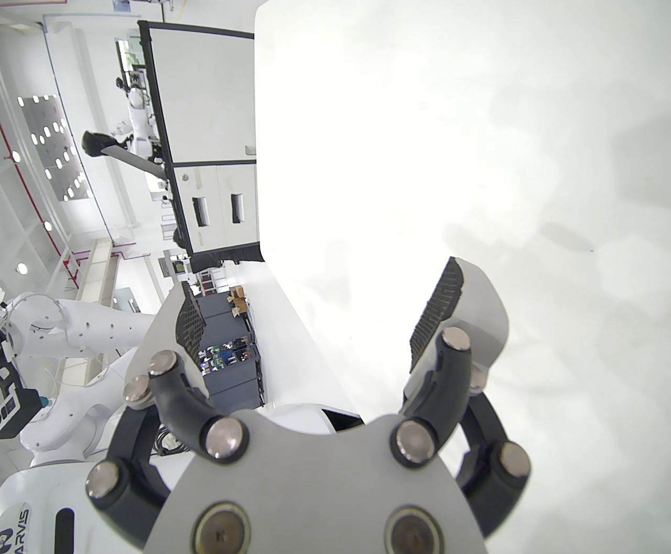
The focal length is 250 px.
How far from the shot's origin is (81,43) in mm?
3877

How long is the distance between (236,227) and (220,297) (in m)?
5.080

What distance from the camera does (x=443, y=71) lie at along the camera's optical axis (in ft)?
0.612

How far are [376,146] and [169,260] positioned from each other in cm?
674.4

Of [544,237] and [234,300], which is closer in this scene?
[544,237]

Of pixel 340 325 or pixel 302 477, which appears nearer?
pixel 302 477

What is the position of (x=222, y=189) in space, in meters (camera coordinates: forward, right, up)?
(0.891, -0.367, 0.278)

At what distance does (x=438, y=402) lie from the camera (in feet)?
0.203

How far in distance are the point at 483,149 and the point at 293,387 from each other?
4.021 m

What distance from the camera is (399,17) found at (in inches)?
8.15

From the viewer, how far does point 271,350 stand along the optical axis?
429.7 centimetres

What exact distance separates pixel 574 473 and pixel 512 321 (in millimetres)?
117

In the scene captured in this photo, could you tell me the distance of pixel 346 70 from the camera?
0.932ft

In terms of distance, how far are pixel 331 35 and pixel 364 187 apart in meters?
0.190

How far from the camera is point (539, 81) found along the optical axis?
0.444 ft

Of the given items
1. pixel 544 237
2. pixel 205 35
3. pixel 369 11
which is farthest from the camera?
pixel 205 35

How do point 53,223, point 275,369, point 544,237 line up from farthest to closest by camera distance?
1. point 53,223
2. point 275,369
3. point 544,237

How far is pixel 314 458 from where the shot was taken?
0.052 m

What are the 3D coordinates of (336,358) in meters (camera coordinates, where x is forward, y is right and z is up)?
(0.464, 0.021, -0.170)

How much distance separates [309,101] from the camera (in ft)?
1.201

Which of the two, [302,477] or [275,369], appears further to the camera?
[275,369]

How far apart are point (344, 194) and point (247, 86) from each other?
2.260ft

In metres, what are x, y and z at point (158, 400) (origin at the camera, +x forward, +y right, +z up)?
(0.066, -0.045, -0.036)
